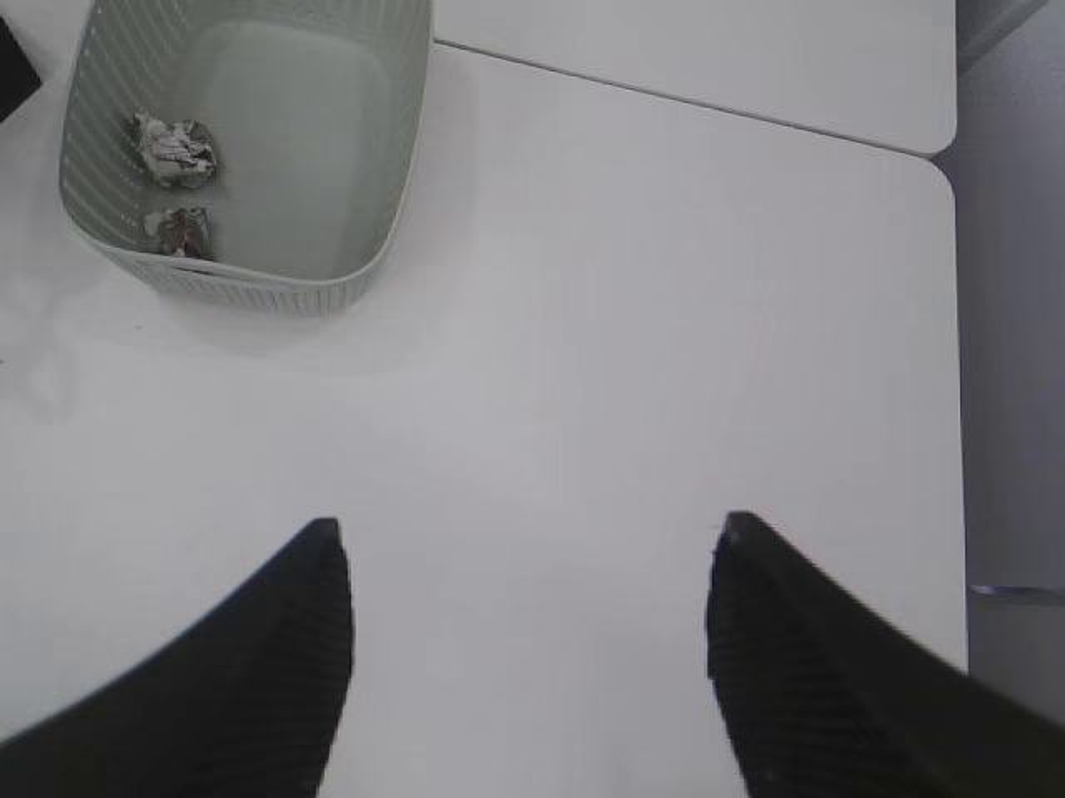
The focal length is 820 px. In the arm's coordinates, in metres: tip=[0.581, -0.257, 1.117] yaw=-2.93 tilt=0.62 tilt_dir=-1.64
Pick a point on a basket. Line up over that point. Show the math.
Basket: at (305, 87)
Where the gripper would land: (396, 517)
Gap right in the picture: about -0.057 m
Gap up in the picture: about 0.257 m
Picture right, in the arm's axes = (cos(yaw), sin(yaw)) = (cos(-2.93), sin(-2.93)) = (-0.978, -0.210)
Picture up, in the arm's axes = (-sin(yaw), cos(yaw)) = (0.210, -0.978)
Move = gap right * picture right + gap up * picture up = -0.057 * (-0.978, -0.210) + 0.257 * (0.210, -0.978) = (0.110, -0.239) m
Target = tip + move = (0.581, -0.257) + (0.110, -0.239) = (0.691, -0.496) m
Distance to move = sqrt(0.110^2 + (-0.239)^2) = 0.263 m
Lined up before moving (within 0.02 m)? 0.263 >= 0.02, so no
